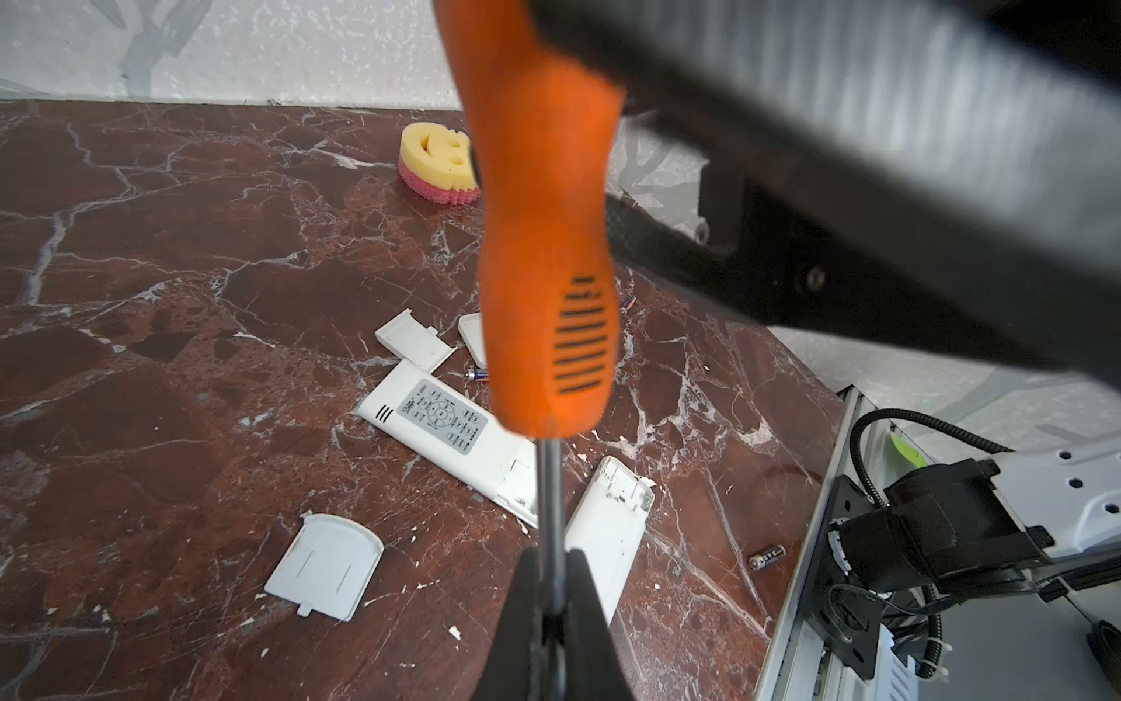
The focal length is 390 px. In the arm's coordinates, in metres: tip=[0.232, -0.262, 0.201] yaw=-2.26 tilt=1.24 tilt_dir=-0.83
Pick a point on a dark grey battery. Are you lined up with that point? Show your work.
Dark grey battery: at (766, 555)
Spot straight below the gripper: (555, 576)
Error right in the image ≈ 0.286 m
Error up in the image ≈ 0.085 m
Image right, in the arm's axes = (cos(yaw), sin(yaw)) = (cos(-2.26), sin(-2.26)) = (-0.636, -0.772)
Image up, in the arm's axes = (-sin(yaw), cos(yaw)) = (0.772, -0.636)
Move = error right × image right + error up × image up = 0.286 × (-0.636, -0.772) + 0.085 × (0.772, -0.636) = (-0.116, -0.275) m
Target = tip + move = (0.232, -0.262) + (-0.116, -0.275) = (0.116, -0.537) m
Length of the move = √((-0.116)² + (-0.275)²) = 0.298 m
Lined up (within 0.02 m)? 0.298 ≥ 0.02, so no
